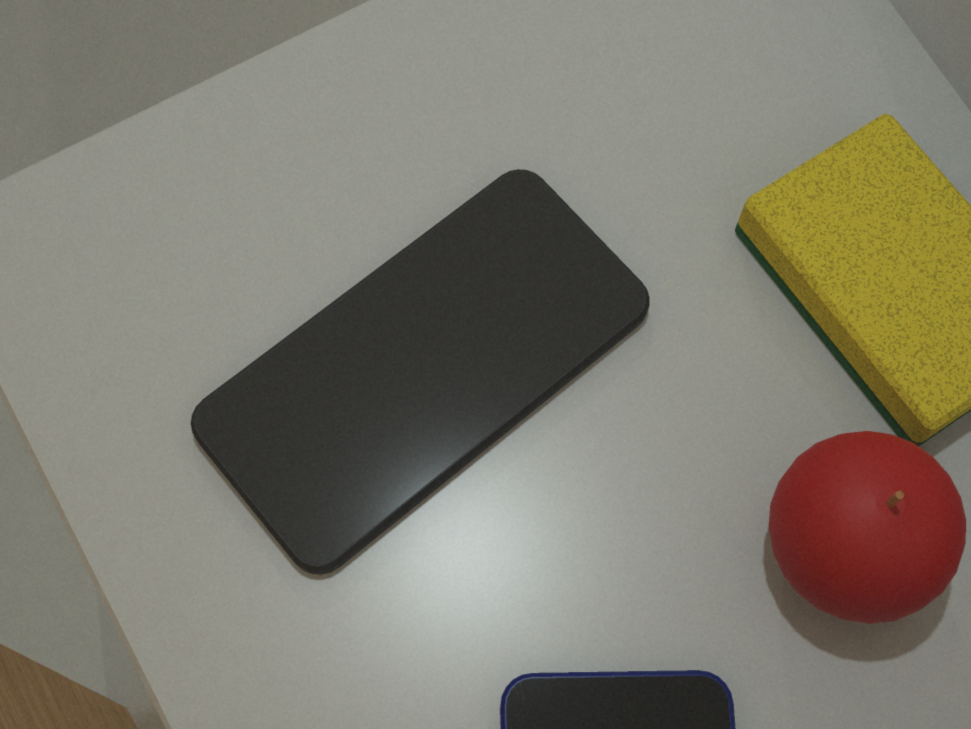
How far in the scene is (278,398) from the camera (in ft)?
1.588

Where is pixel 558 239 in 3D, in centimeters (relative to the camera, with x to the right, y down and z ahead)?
(2.7, -4.6, 50.6)

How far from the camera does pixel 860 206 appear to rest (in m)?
0.493

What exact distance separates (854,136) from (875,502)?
150 mm

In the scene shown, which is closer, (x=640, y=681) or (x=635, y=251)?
(x=640, y=681)

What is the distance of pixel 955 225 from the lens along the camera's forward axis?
491 millimetres

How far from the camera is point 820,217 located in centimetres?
49.2

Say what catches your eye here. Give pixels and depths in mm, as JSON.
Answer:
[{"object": "sponge", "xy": [876, 271], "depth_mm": 484}]

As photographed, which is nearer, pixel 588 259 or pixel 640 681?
pixel 640 681

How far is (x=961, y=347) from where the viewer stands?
0.474 metres

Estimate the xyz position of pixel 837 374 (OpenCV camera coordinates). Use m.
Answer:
(0.127, 0.004, 0.497)

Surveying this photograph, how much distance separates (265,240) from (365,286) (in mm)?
45

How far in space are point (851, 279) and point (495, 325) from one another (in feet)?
0.412

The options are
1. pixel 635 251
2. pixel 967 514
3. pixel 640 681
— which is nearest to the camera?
pixel 640 681

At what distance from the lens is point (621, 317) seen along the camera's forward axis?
49.5cm

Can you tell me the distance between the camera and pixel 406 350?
0.491 metres

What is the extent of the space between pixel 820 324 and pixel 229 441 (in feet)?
0.697

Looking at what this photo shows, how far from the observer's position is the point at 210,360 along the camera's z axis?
498 millimetres
